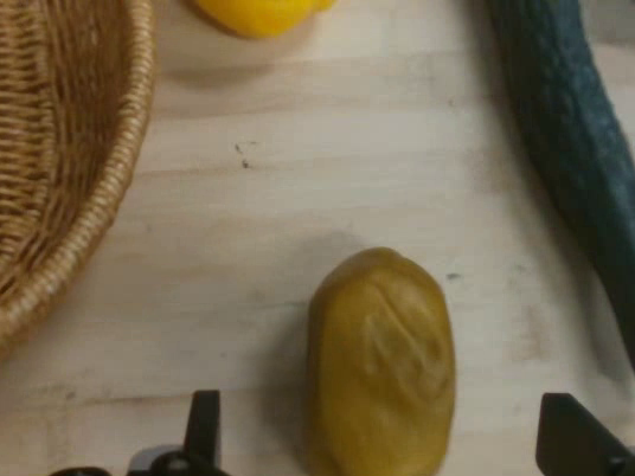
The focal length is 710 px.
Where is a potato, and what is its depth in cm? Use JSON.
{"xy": [380, 338], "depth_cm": 23.1}
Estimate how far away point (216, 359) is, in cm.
28.1
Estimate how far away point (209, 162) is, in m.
0.31
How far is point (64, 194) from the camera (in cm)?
28.9
